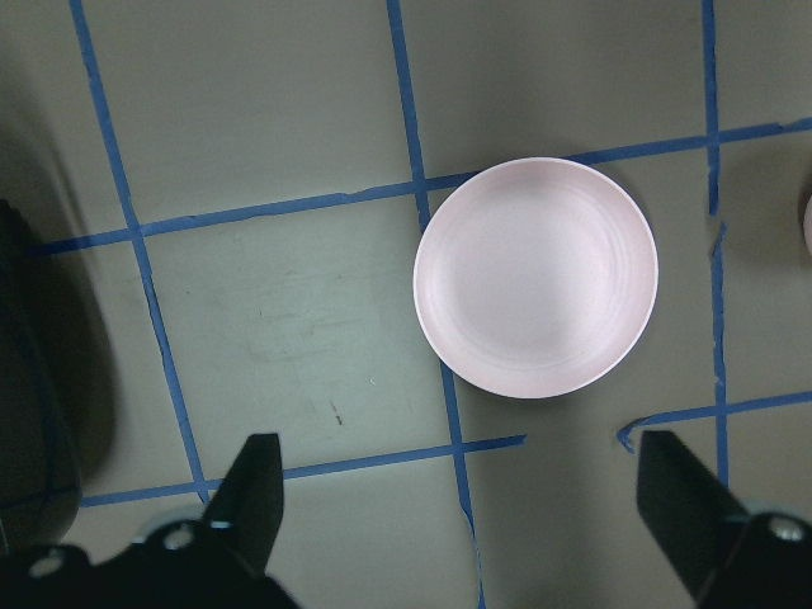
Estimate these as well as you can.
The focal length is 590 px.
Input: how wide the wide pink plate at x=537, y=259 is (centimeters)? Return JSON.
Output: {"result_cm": 19.5}
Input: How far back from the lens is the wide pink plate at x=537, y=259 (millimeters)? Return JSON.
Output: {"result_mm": 492}
